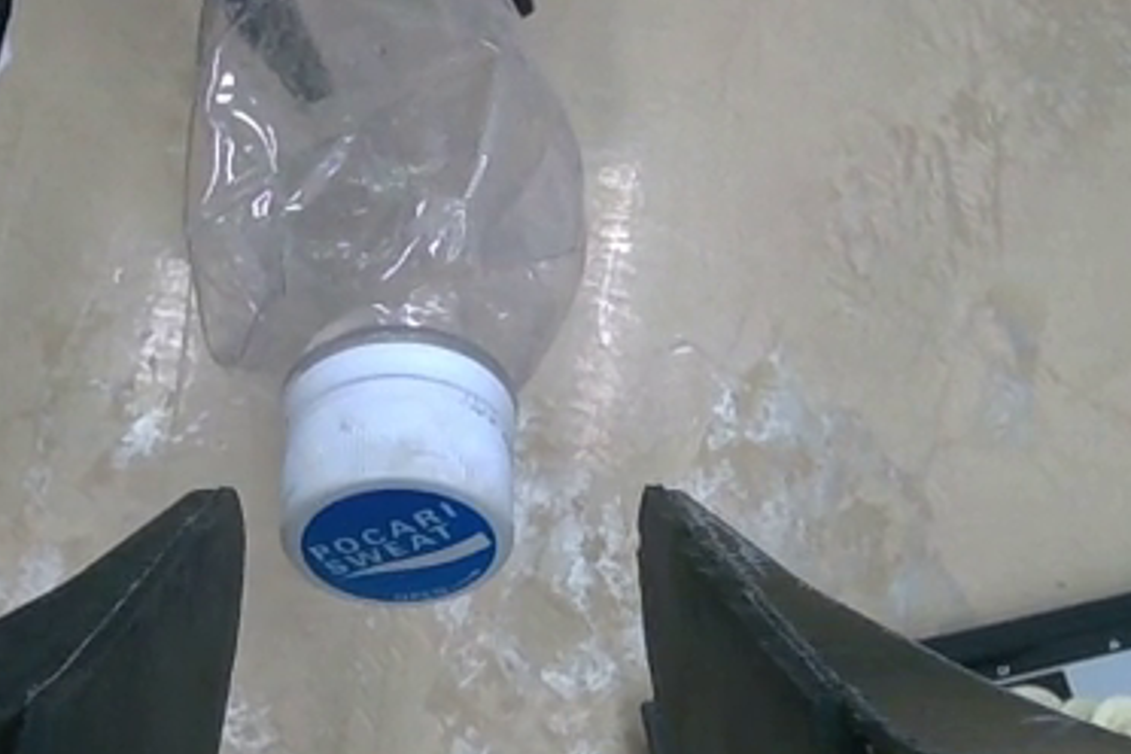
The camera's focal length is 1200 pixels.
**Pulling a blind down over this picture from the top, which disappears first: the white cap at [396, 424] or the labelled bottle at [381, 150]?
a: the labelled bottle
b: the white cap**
a

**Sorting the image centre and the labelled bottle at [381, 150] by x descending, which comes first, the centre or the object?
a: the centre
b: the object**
a

